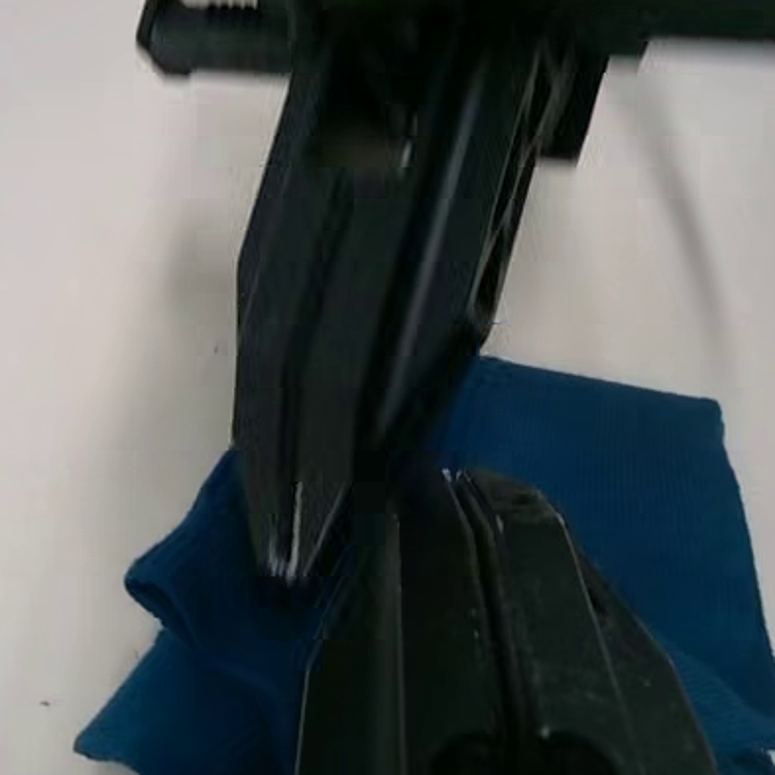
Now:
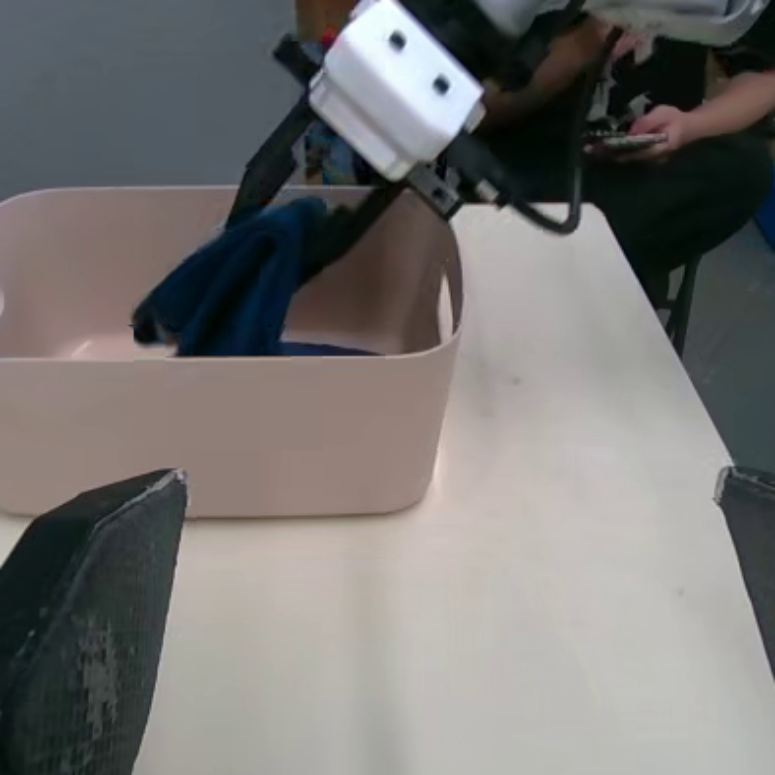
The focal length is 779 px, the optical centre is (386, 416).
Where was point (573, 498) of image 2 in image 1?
out of view
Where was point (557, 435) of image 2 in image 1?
out of view
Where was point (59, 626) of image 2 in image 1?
on the gripper
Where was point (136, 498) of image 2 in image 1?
on the gripper
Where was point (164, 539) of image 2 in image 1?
on the gripper
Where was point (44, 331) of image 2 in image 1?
out of view
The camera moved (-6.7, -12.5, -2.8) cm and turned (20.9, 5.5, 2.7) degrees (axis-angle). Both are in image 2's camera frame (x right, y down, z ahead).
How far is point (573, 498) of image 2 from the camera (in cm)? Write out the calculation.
Match in image 1: out of view, so can't triangulate
Estimated depth ≈ 37.3 cm
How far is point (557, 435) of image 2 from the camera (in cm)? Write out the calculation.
Match in image 1: out of view, so can't triangulate
Estimated depth ≈ 40.8 cm
